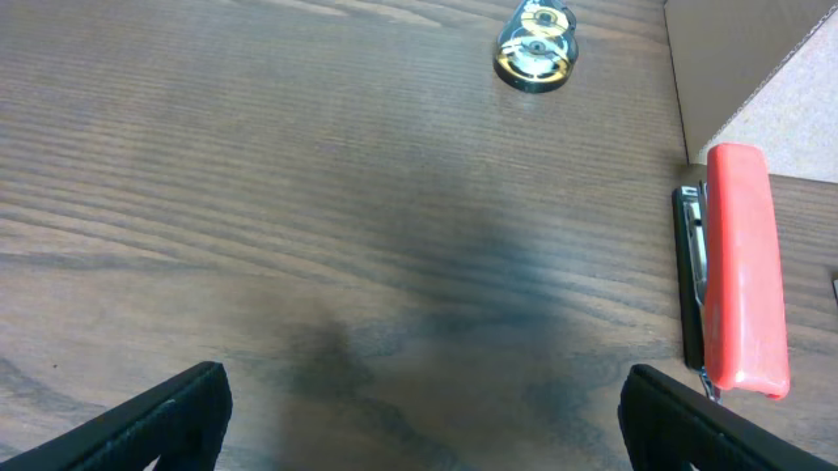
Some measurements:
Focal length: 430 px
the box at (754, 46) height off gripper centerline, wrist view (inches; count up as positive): 2.6
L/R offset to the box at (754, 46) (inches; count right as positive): 5.7
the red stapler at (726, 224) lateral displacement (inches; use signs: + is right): 4.7
